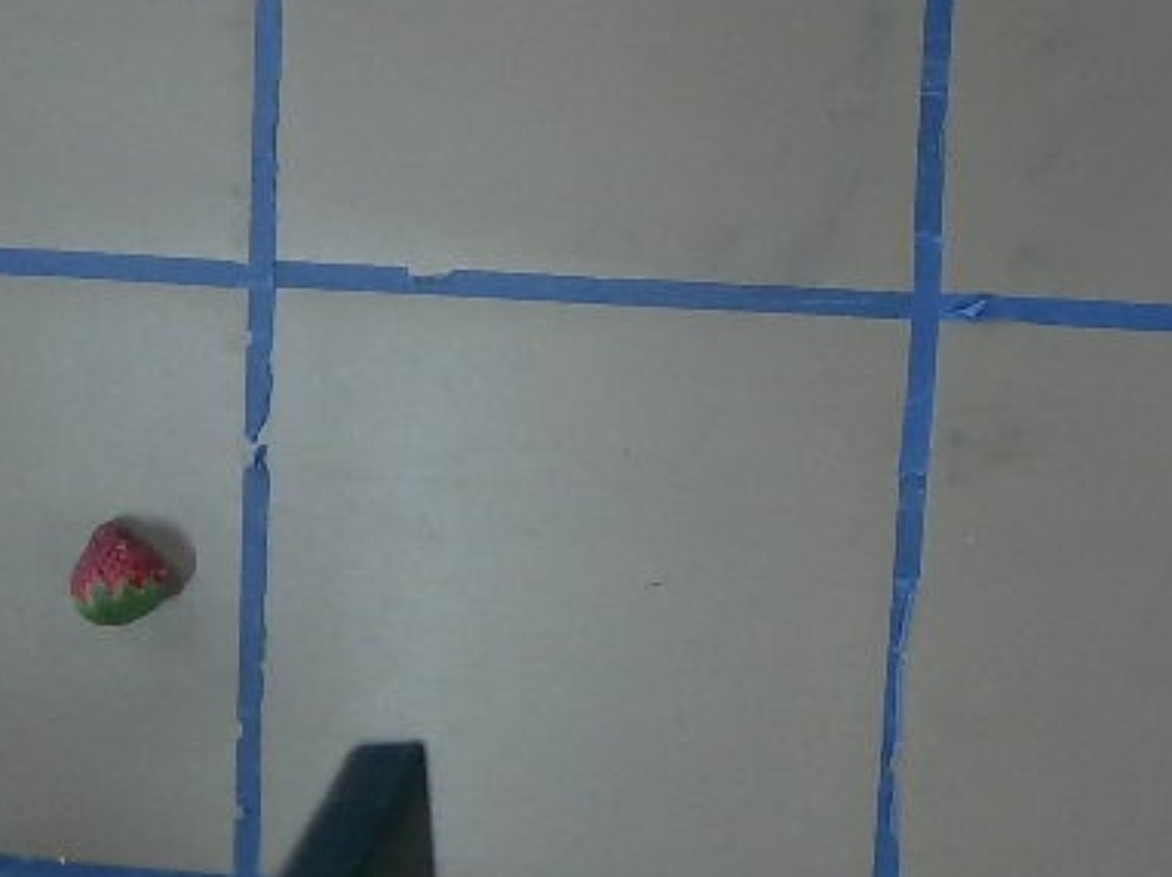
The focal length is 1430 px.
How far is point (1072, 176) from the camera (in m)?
0.512
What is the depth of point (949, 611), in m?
0.526
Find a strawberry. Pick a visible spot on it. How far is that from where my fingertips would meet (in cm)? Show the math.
Where the fingertips would meet: at (855, 768), depth ≈ 16.0 cm
Strawberry: at (118, 581), depth ≈ 51.3 cm
Forward = object depth − fingertip depth = 51.3 − 16.0 = 35.3 cm
Right of the fingertips ≈ -23.9 cm
Down from the fingertips ≈ 5.9 cm
Total distance = √(forward² + right² + down²) = √(35.3² + (-23.9)² + 5.9²) = 43.0 cm
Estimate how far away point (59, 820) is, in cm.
54.7
